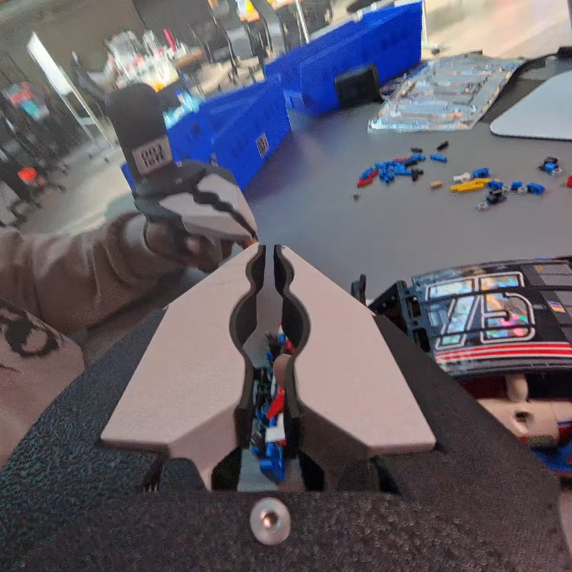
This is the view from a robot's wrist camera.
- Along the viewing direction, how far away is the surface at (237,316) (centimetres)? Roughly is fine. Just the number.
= 10
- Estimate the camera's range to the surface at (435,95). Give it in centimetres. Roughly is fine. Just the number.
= 53
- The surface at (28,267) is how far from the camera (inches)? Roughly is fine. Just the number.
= 16
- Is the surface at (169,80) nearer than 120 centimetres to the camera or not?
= No
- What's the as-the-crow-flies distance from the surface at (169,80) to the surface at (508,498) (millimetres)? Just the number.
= 3010
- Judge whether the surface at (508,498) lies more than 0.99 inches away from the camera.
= Yes
